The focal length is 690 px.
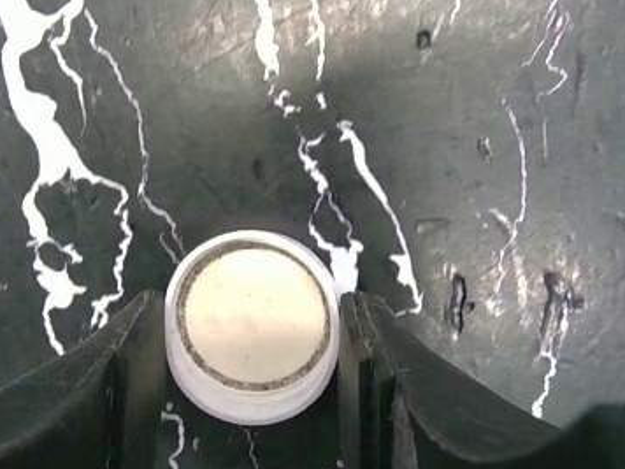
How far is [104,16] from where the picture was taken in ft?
0.47

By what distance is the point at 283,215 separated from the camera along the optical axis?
0.493 feet

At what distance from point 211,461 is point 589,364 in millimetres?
89

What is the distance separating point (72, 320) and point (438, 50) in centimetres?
10.0

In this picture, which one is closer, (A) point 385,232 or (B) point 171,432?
(B) point 171,432

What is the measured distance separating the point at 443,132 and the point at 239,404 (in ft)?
0.23

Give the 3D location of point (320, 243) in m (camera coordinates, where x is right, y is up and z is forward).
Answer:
(0.002, -0.002, 0.151)

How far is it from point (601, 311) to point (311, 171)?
0.233ft

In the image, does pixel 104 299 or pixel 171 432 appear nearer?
pixel 171 432

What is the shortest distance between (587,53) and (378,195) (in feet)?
0.17

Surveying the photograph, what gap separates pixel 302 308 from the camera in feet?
0.45

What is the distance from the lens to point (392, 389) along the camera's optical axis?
0.09m

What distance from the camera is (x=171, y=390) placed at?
0.09m

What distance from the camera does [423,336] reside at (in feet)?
0.51

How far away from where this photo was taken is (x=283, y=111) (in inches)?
5.75

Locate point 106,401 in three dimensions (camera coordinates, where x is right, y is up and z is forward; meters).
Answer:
(-0.025, -0.021, 0.084)

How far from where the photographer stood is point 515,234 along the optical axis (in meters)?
0.15

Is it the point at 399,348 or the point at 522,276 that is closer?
the point at 399,348

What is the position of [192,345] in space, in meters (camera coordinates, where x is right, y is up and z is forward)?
(-0.019, -0.017, 0.108)

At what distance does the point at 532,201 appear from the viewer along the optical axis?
0.489ft

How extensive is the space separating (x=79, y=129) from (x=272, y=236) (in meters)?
0.05
